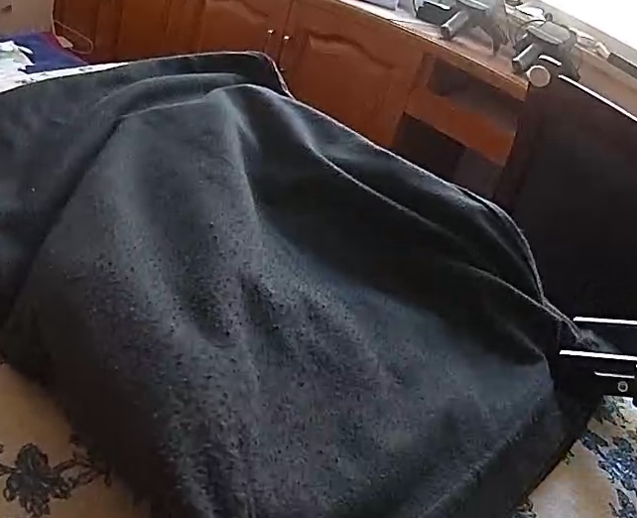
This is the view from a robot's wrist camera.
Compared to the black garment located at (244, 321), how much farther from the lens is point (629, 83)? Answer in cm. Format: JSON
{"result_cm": 114.4}

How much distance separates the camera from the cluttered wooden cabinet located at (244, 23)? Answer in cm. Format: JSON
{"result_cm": 155.8}

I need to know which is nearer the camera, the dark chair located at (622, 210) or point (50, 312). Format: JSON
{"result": "point (50, 312)"}

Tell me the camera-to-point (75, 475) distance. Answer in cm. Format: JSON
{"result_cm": 16.3}

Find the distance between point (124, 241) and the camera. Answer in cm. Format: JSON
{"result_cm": 19.4}

